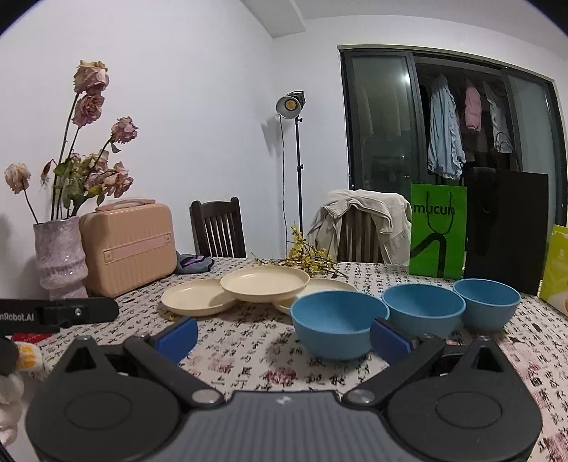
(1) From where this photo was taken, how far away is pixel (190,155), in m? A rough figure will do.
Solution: Roughly 1.14 m from the viewpoint.
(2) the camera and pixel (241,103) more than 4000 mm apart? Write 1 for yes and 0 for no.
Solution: 0
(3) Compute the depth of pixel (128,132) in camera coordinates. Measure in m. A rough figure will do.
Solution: The camera is 0.52 m from pixel (128,132).
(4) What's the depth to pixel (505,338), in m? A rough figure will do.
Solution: It's roughly 0.35 m from the lens.
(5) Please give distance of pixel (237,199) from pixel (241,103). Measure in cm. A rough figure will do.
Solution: It's about 69 cm.
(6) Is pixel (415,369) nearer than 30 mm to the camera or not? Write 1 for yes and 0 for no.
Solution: 0
